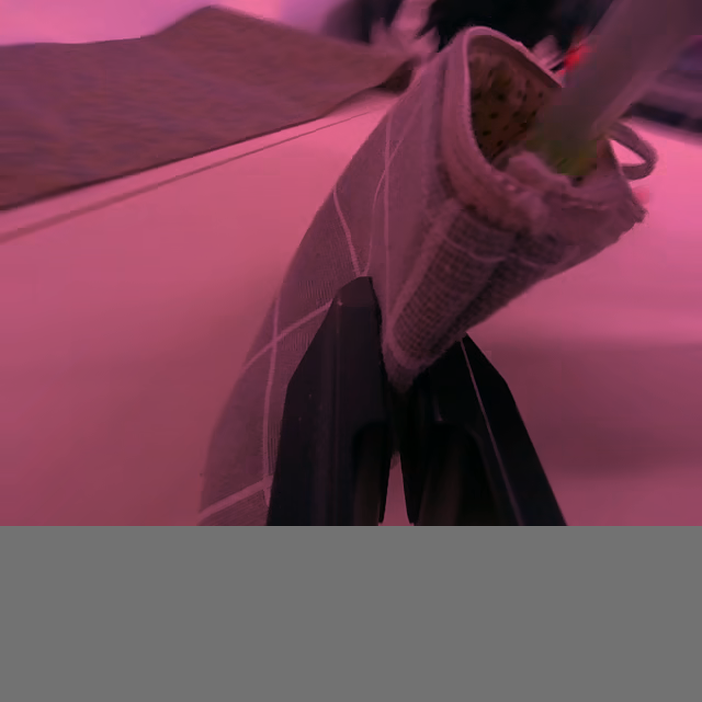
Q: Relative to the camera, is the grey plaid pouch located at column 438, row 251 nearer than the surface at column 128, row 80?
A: Yes
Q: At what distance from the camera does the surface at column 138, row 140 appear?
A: 0.303 metres
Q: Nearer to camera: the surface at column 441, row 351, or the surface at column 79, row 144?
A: The surface at column 441, row 351
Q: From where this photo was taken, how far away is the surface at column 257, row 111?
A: 0.375 metres
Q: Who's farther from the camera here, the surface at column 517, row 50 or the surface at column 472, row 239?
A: The surface at column 517, row 50
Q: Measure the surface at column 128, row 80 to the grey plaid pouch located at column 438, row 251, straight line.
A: 0.433 metres
